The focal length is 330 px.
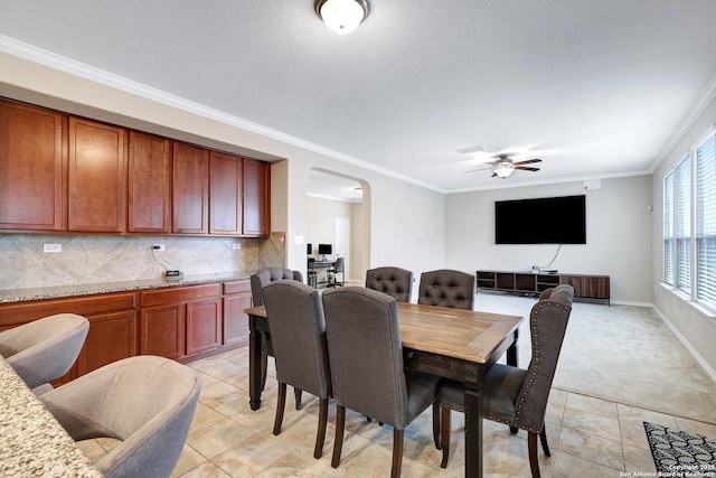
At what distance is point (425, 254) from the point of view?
7680mm

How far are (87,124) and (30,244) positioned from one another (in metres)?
1.18

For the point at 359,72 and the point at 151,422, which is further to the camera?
the point at 359,72

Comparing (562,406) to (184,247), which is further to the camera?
(184,247)

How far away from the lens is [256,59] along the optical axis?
8.21ft

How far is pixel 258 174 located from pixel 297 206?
665mm

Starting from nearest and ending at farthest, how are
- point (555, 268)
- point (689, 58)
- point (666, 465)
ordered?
point (666, 465) < point (689, 58) < point (555, 268)

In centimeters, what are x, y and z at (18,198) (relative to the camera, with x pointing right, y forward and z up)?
(-267, 257, 32)

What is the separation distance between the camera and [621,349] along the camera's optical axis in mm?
3881

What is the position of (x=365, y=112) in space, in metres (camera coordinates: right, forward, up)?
(0.08, 3.48, 1.35)

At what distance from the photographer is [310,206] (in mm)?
9172

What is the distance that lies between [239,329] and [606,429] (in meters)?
3.56

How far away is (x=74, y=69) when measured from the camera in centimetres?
255

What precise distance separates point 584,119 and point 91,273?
5481mm

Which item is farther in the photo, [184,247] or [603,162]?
[603,162]

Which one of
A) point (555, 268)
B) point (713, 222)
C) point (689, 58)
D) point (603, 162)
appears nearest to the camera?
point (689, 58)

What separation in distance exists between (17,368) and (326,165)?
4.01 metres

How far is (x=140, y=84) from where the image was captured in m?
2.86

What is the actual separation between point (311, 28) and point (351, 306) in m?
1.81

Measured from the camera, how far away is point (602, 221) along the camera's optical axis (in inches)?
267

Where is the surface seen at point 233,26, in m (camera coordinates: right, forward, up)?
(-0.81, 2.12, 1.38)

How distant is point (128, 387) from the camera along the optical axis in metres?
1.04

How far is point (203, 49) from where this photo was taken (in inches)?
93.3
